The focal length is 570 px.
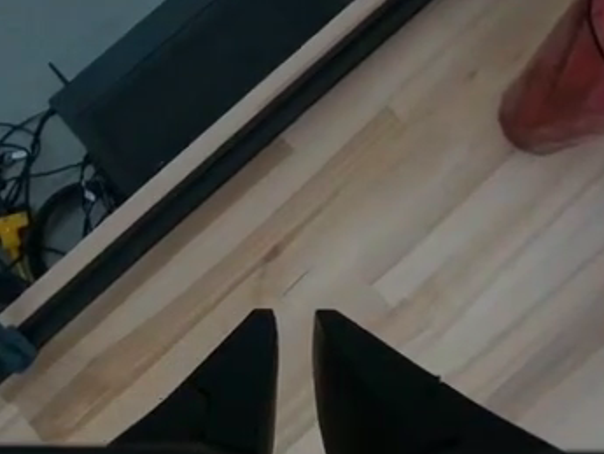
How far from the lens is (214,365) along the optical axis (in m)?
0.079

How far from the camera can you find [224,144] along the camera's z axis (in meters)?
0.430

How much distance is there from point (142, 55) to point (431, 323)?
60.5cm

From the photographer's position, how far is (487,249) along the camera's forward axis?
1.430ft

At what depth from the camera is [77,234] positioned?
4.153 feet

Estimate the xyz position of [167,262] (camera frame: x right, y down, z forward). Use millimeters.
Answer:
(-105, 27, 430)

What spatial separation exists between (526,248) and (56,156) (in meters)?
1.147

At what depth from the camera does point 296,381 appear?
1.376 ft

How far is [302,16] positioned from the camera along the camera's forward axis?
2.721 feet

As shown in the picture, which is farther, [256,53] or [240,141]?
[256,53]

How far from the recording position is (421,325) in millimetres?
427

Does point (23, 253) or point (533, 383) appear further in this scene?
point (23, 253)

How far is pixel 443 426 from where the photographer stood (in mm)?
64

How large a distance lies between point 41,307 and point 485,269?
1.098 feet

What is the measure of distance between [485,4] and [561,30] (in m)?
0.149

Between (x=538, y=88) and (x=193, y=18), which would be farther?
(x=193, y=18)

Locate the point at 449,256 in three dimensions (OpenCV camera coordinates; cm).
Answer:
(10.8, 2.3, 43.5)

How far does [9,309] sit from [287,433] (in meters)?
0.230

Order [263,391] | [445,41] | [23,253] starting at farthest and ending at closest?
[23,253] → [445,41] → [263,391]

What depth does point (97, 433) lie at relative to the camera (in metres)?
0.410

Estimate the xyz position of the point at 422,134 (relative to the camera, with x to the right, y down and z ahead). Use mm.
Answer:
(91, -71, 448)

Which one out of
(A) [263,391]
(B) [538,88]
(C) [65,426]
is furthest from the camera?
(C) [65,426]

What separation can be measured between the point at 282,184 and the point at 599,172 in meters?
0.237
